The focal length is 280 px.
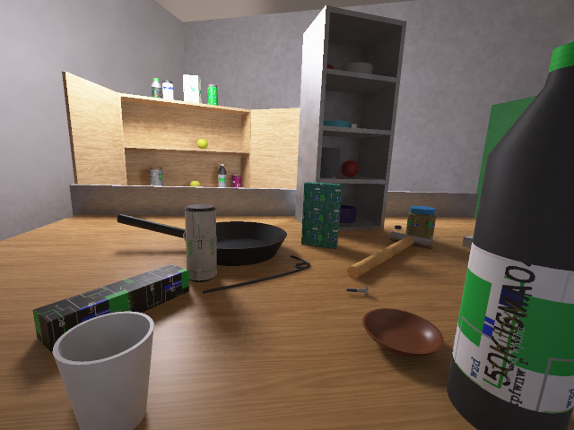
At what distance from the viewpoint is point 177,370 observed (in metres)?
0.294

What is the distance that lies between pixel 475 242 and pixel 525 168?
7.2 cm

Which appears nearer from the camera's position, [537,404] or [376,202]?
[537,404]

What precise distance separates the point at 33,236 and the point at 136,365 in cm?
74.5

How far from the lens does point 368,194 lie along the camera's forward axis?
99.9cm

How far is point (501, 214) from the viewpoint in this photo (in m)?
0.216

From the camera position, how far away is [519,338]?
212mm

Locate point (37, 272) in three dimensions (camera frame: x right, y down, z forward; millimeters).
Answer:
(-458, 106, 511)

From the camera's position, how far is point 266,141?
1960mm

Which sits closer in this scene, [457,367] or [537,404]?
[537,404]

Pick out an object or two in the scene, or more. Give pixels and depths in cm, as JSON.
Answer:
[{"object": "box", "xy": [110, 300], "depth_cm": 35.7}, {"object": "hammer", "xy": [388, 253], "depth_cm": 63.4}, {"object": "pan", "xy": [228, 239], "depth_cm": 74.4}, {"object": "bowl", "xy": [403, 332], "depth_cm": 36.7}]

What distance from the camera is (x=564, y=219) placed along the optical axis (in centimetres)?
18.9

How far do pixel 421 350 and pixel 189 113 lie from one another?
2007 mm

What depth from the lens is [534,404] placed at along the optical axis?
0.703ft

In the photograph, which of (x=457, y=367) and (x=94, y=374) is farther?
(x=457, y=367)

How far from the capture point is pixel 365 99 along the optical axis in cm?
100.6

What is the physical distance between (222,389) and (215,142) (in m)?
1.981

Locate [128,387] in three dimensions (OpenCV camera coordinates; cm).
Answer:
(-12.1, 13.2, 21.4)
